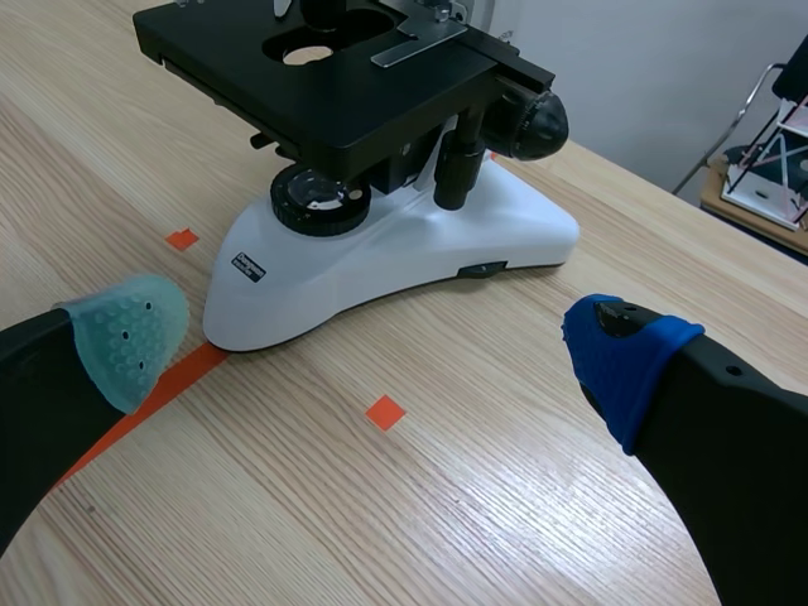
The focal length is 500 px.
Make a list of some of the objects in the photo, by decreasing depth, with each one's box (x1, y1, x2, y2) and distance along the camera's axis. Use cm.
1. orange tape square: [165, 229, 199, 251]; 39.0 cm
2. orange tape square: [366, 395, 407, 432]; 32.7 cm
3. orange tape strip: [62, 343, 229, 481]; 32.3 cm
4. black and white microscope: [134, 0, 578, 351]; 20.9 cm

